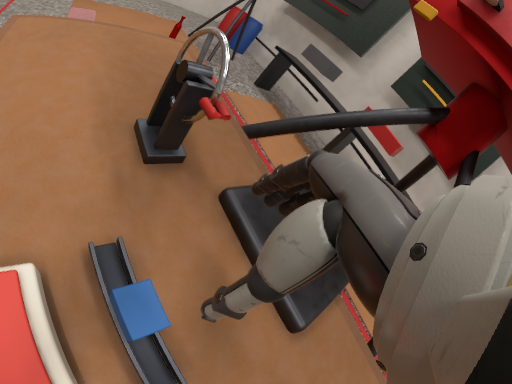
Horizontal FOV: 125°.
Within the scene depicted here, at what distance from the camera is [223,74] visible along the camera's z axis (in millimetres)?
332

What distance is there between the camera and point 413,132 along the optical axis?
296.2cm

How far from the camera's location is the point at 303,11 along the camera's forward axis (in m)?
3.550

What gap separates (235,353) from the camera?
33.6 cm

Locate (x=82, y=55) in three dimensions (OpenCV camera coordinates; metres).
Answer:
(-0.534, -0.420, 0.497)

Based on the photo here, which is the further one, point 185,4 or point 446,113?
point 185,4

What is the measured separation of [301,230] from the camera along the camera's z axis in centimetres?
7.7

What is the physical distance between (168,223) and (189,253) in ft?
0.224

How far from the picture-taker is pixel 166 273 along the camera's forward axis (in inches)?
14.00

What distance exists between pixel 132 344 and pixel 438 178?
12.673 feet

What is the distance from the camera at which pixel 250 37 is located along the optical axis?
4191mm

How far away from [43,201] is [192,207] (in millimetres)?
294

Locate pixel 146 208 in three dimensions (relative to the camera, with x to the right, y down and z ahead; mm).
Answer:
(-202, 30, 401)

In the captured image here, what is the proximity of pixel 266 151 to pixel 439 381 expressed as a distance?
2526mm

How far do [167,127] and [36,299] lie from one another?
0.366 meters

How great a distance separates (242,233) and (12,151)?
50.2 cm

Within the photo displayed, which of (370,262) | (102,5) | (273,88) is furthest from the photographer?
(273,88)

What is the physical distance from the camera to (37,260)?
0.737ft

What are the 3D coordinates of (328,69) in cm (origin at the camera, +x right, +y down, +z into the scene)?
(94.4, -159.4, 267.4)

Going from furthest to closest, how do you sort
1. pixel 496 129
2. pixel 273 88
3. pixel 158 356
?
pixel 273 88 > pixel 496 129 > pixel 158 356

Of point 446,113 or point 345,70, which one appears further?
point 345,70

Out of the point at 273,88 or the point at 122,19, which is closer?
the point at 122,19

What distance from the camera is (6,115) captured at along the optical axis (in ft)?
0.879
